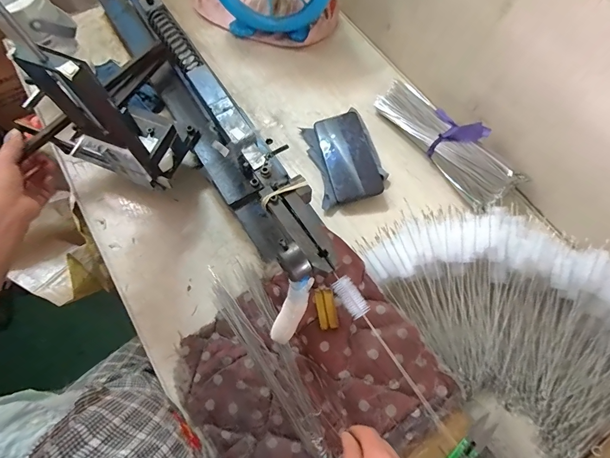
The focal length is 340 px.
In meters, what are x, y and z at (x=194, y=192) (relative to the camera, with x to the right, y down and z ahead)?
(-0.180, -0.060, 0.554)

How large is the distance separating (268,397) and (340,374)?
0.325 ft

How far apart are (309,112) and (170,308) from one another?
407 millimetres

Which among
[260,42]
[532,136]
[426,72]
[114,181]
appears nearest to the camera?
[532,136]

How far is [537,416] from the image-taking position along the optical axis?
43.5 centimetres

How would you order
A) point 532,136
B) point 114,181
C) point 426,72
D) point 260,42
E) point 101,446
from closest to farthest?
point 101,446 < point 532,136 < point 114,181 < point 426,72 < point 260,42

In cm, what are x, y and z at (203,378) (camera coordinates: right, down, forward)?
(-13.1, 19.2, 43.8)

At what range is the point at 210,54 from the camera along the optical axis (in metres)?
0.676

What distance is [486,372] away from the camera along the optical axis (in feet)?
1.452

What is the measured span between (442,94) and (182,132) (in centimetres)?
44.6

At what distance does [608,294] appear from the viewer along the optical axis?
0.429 m

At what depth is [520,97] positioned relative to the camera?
1.580 ft

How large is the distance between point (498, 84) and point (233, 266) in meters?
0.478

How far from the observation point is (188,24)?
70.1 centimetres

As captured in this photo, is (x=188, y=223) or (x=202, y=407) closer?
(x=202, y=407)

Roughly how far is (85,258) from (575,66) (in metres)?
0.770

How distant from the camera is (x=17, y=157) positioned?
18.51 inches

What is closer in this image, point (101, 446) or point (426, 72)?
point (101, 446)

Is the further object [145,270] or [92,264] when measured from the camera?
[92,264]

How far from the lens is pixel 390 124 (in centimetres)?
60.5

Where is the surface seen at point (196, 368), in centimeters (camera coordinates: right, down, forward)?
(-14.0, 18.1, 44.0)

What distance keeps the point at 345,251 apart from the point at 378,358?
133 millimetres

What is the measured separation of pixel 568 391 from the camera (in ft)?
1.409
